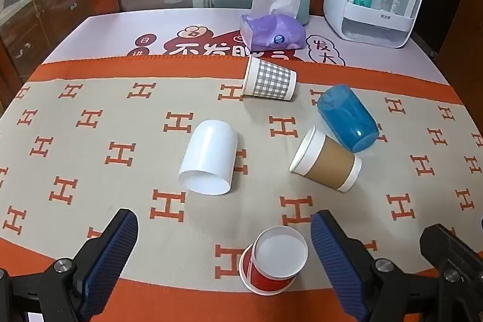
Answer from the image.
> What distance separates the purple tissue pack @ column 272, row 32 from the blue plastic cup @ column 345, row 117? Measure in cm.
28.3 centimeters
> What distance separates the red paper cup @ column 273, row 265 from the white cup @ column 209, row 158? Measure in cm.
15.5 centimeters
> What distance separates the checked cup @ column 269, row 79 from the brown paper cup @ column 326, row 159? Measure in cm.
17.9 centimeters
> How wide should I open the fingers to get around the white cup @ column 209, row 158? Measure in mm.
68 millimeters
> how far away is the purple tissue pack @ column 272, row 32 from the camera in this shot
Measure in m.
0.557 meters
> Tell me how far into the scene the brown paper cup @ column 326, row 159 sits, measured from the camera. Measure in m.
0.322 meters
